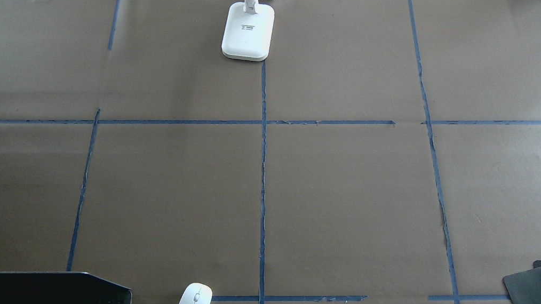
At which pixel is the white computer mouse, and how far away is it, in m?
(195, 302), 0.732 m
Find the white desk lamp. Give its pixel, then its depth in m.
(247, 36), 0.963 m
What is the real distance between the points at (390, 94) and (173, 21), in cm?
60.5
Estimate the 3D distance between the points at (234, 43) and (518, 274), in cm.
83.4
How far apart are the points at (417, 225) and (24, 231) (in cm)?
84.6
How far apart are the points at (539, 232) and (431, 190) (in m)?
0.24
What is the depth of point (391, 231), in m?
0.81
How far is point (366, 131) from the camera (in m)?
0.89
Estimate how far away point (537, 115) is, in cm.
90.6
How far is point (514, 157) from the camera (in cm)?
87.0
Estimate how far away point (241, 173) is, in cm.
85.2
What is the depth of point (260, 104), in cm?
91.6
